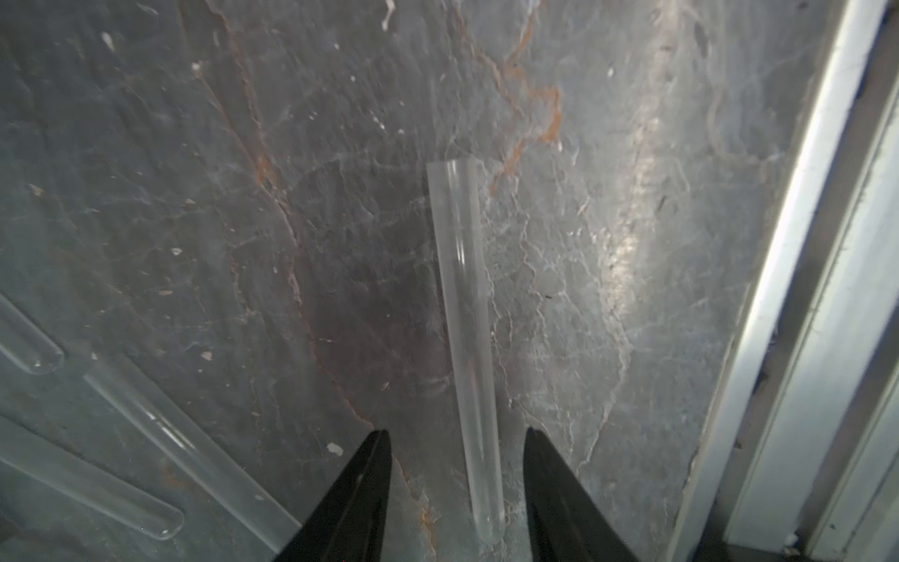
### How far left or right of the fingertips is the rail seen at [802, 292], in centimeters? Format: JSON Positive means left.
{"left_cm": -10.8}

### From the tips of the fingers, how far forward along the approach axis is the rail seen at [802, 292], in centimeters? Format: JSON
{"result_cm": 2.2}

